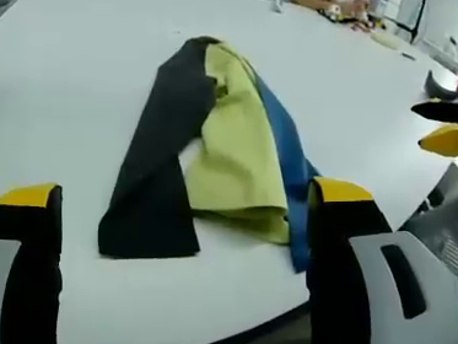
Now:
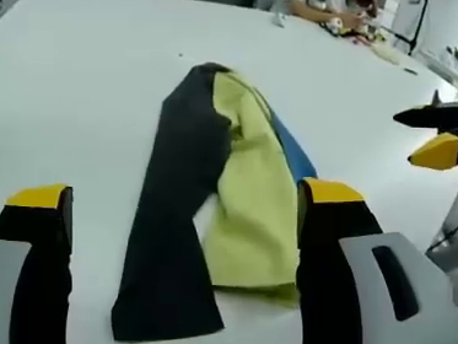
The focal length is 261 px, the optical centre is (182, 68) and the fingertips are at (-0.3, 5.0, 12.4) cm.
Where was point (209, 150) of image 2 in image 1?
[197, 105]
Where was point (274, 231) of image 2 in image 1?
[248, 164]
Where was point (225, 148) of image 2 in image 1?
[210, 101]
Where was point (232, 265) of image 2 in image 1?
[209, 192]
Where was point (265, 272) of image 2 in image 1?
[238, 197]
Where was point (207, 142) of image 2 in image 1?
[196, 99]
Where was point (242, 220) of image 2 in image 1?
[220, 156]
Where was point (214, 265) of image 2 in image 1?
[193, 192]
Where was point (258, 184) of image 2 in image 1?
[237, 128]
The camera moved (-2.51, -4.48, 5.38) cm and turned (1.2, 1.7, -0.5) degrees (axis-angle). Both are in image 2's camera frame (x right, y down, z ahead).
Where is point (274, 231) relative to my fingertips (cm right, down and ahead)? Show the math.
Same point in image 1: (248, 164)
Lens distortion: too large to triangulate
Estimated depth ≈ 19.5 cm
Right of the camera ≈ 8.4 cm
Down from the camera ≈ 15.0 cm
Offset = (right, down, depth) − fingertips = (8.4, 15.0, 19.5) − (-0.3, 5.0, 12.4) = (8.7, 10.0, 7.1) cm
Would closing now pinch that exact spot? no
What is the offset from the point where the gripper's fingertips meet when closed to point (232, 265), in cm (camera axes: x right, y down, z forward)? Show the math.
Same point in image 1: (209, 192)
Lens distortion: too large to triangulate
Estimated depth ≈ 18.2 cm
Right of the camera ≈ 4.5 cm
Down from the camera ≈ 17.8 cm
Offset = (right, down, depth) − fingertips = (4.5, 17.8, 18.2) − (-0.3, 5.0, 12.4) = (4.8, 12.8, 5.8) cm
Would closing now pinch that exact spot? no
